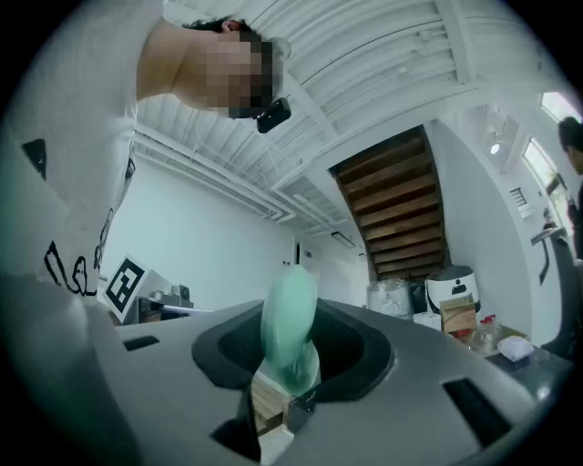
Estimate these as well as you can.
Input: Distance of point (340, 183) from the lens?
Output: around 177.0 cm
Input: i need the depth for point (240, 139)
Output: around 144.3 cm
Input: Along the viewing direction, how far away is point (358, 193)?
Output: around 176.6 cm
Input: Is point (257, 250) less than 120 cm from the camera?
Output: no
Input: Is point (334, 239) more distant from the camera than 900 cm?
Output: no
